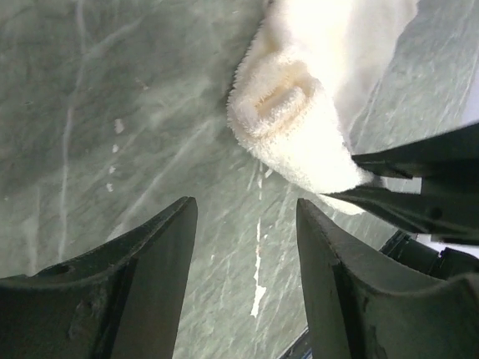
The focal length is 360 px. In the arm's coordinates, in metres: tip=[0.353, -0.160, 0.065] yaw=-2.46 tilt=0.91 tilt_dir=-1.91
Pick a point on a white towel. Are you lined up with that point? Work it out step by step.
White towel: pixel (342, 10)
Where the gripper would land if lowered straight down: (156, 155)
Error right in the image ≈ 0.141 m
Error up in the image ≈ 0.066 m
Image right, in the arm's axes = (cos(yaw), sin(yaw)) = (cos(-2.46), sin(-2.46)) = (-0.777, -0.630)
Image up, in the arm's axes = (-sin(yaw), cos(yaw)) = (0.630, -0.777)
Move = error right × image right + error up × image up = 0.141 × (-0.777, -0.630) + 0.066 × (0.630, -0.777) = (-0.068, -0.140) m
New position = tip + move = (0.353, -0.160) + (-0.068, -0.140) = (0.285, -0.300) m
Length of the move = √((-0.068)² + (-0.140)²) = 0.156 m
Lined up (within 0.02 m)? 0.156 ≥ 0.02, so no
